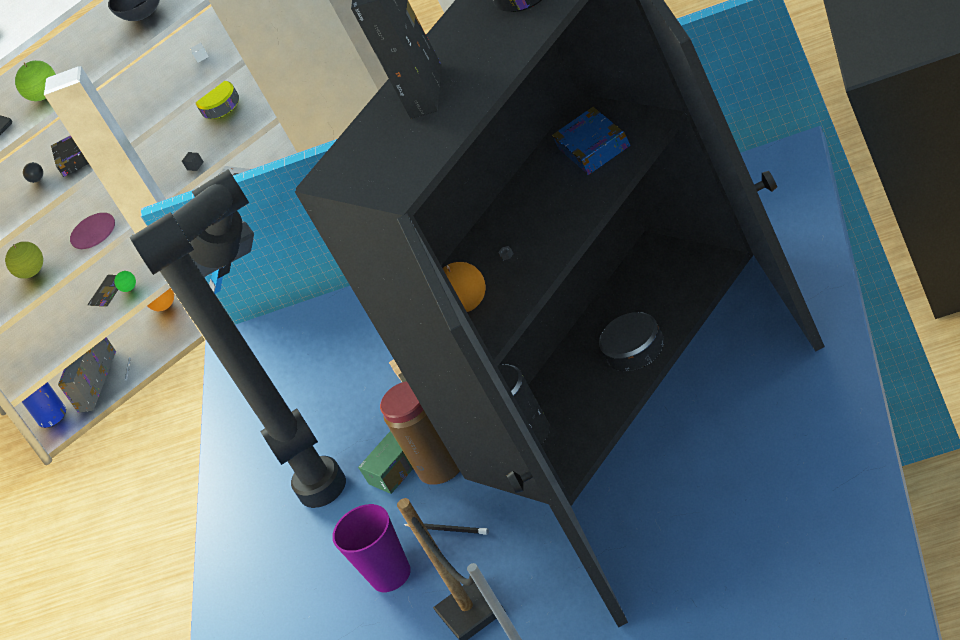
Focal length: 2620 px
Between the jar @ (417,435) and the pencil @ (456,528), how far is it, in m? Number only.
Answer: 0.13
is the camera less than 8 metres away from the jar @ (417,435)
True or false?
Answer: true
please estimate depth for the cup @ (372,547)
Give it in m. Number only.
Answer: 3.40
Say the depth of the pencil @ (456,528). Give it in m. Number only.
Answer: 3.50
